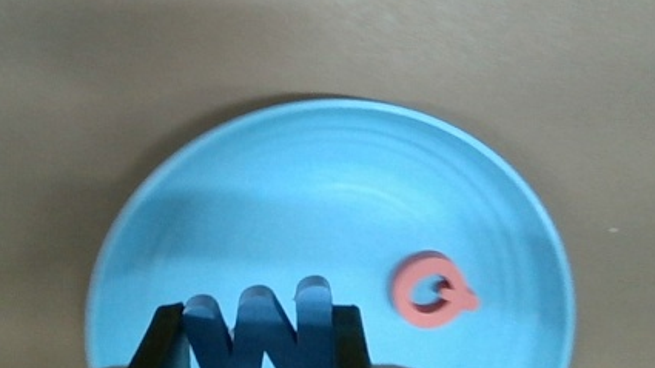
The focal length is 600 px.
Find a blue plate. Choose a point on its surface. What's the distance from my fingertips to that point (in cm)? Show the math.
Where the fingertips would meet: pixel (258, 334), depth ≈ 16.4 cm
Blue plate: pixel (330, 188), depth ≈ 25.0 cm
Forward = object depth − fingertip depth = 25.0 − 16.4 = 8.6 cm
Right of the fingertips ≈ 2.5 cm
Down from the fingertips ≈ -3.0 cm
Distance = √(forward² + right² + down²) = √(8.6² + 2.5² + (-3.0)²) = 9.4 cm
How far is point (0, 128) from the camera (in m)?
0.244
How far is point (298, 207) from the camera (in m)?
0.251
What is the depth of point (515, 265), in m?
0.253
